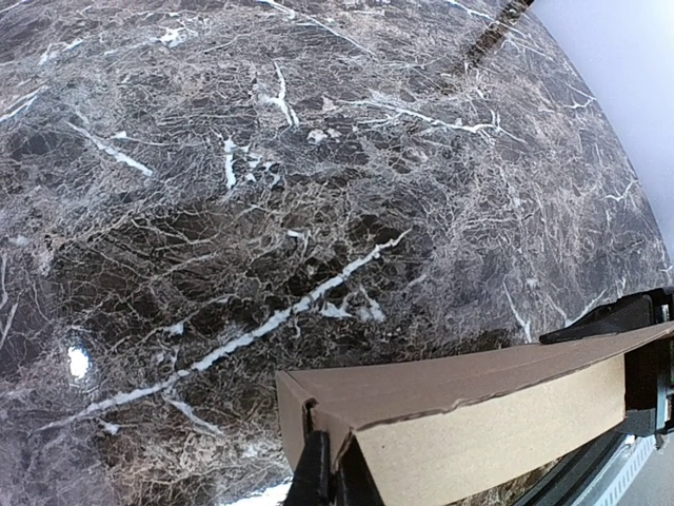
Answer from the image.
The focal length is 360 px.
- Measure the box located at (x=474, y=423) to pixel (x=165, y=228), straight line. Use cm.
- 19.4 cm
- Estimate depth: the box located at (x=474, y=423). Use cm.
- 11.4 cm
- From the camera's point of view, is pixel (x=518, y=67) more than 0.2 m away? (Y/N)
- Y
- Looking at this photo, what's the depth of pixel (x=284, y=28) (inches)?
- 11.5 in
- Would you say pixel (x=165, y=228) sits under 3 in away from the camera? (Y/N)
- N
